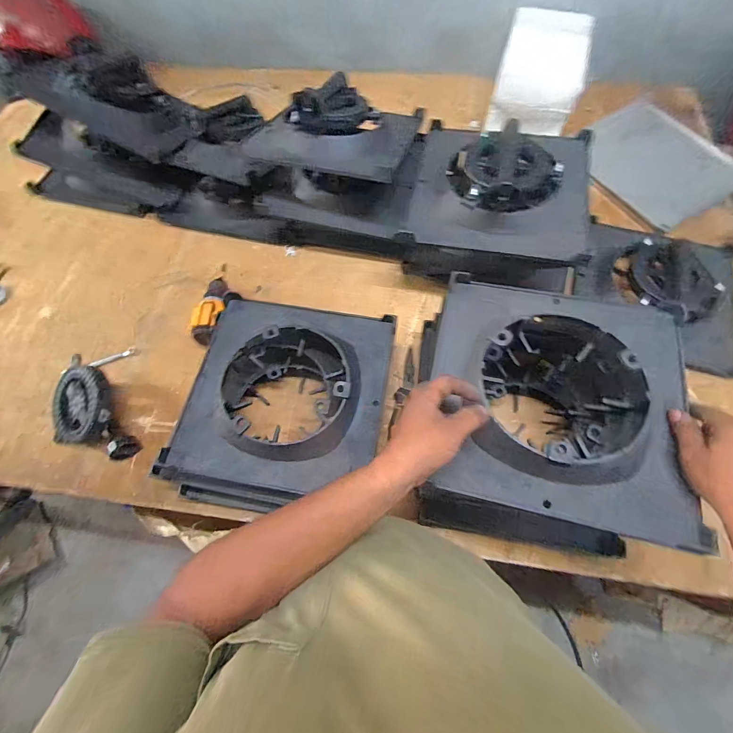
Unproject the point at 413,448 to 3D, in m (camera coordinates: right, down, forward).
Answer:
(0.045, 0.078, 0.347)

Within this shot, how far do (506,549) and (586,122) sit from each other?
3.563ft

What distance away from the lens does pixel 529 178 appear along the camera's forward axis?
59.1 centimetres

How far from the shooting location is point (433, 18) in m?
0.97

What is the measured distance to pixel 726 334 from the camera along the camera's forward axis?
2.177 feet

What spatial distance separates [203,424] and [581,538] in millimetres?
592

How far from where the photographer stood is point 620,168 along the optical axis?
95.0cm

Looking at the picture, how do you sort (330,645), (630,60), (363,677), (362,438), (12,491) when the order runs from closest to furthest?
(363,677)
(330,645)
(362,438)
(630,60)
(12,491)

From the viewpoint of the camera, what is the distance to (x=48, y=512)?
48.99 inches

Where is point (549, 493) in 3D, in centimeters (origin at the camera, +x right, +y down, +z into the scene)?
(19.8, 13.7, 39.7)

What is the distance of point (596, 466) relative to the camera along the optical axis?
392mm

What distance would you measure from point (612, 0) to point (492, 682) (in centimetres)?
133.4

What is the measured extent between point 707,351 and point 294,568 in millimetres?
794

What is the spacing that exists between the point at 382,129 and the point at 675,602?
4.732 feet

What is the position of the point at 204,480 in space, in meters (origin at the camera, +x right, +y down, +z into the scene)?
(-0.252, 0.178, 0.570)

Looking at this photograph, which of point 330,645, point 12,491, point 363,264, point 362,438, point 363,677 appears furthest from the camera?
point 12,491

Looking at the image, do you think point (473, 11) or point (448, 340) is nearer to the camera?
point (448, 340)

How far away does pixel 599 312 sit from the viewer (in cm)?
48.9

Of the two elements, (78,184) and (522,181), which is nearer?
(522,181)

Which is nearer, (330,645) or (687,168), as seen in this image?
(330,645)

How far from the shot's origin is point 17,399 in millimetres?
653

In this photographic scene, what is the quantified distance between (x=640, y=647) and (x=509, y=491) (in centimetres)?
118.8

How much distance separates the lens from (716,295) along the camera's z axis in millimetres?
667
